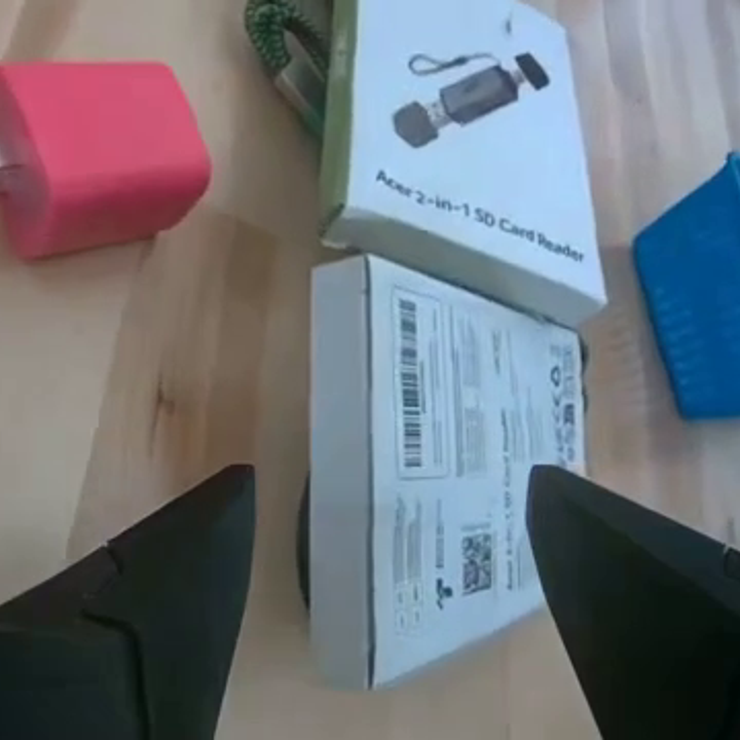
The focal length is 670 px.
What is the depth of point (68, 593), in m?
0.064
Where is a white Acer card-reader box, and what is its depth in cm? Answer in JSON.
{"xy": [463, 144], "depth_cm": 18.7}
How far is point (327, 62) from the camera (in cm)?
20.6
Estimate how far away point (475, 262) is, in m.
0.177
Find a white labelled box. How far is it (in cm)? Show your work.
Pixel: (442, 473)
Endpoints: (442, 658), (449, 284)
Span in the image = √((449 - 442)² + (658 - 284)²) = 374 px
Actual span ≈ 8.4 cm
Depth = focal length × actual span / span in the image = 670 × 8.4 / 374 = 15.0 cm
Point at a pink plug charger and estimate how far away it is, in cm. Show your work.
Pixel: (93, 128)
Endpoints: (65, 62), (65, 253)
Span in the image = 253 - 62 = 191 px
Actual span ≈ 4.0 cm
Depth = focal length × actual span / span in the image = 670 × 4.0 / 191 = 14.0 cm
